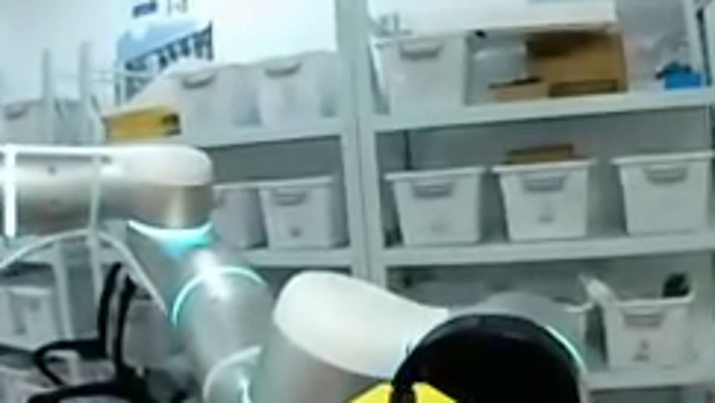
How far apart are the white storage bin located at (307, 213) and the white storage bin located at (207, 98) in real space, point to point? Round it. Somewhere around 56 cm.
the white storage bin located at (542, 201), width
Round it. Looks like 23 cm.
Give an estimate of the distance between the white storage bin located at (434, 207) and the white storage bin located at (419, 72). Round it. About 41 cm.
